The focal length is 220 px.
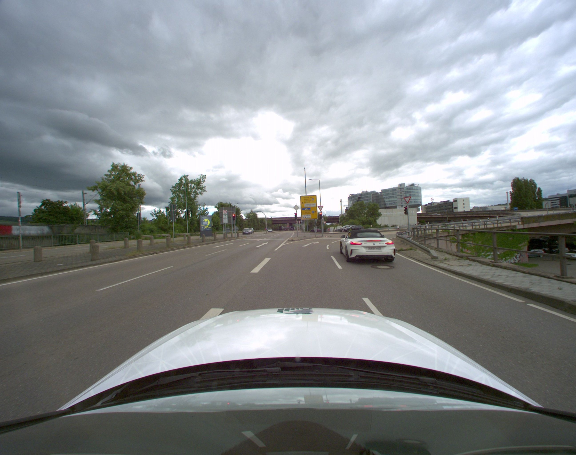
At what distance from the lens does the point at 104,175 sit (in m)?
28.0

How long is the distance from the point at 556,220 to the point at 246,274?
49932 millimetres

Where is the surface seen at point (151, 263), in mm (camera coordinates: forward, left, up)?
(9225, 6023, -1571)

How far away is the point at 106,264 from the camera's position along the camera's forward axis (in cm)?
933

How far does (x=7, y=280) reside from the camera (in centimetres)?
626

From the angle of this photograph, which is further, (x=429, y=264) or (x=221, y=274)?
(x=429, y=264)

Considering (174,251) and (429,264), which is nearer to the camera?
(429,264)

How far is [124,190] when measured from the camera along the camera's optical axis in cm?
2738

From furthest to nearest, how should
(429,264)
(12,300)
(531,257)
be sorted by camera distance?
(531,257), (429,264), (12,300)

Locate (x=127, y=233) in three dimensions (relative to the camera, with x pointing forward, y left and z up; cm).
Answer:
(2939, 2248, -99)

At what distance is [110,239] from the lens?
87.7ft

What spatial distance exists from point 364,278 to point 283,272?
2497 millimetres

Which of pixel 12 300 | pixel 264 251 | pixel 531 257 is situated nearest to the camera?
pixel 12 300

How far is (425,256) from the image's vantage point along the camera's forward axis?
30.4 ft

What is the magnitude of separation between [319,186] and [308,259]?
3786 centimetres

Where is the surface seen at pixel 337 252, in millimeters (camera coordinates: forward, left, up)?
(11687, -2492, -1425)

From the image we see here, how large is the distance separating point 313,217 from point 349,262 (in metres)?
20.9

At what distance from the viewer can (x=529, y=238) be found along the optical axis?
108 ft

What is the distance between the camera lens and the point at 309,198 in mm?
29518

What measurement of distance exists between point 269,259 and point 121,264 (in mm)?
6141

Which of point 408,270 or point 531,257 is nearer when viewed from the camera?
point 408,270

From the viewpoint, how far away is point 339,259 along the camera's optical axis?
963 centimetres

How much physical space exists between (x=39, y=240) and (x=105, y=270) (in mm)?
27513
